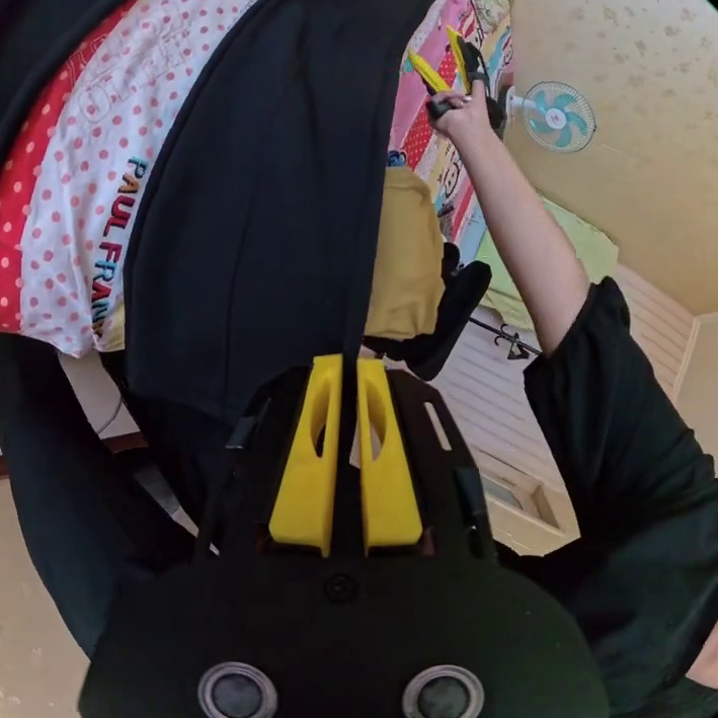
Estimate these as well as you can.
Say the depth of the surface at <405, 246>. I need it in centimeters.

53.8 centimeters

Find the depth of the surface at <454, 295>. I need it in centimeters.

73.6 centimeters

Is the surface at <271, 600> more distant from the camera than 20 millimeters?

yes

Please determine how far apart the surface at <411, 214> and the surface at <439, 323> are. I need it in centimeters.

31.0 centimeters

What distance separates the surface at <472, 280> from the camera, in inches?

29.0 inches

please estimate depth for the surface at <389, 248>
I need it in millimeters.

524 millimeters

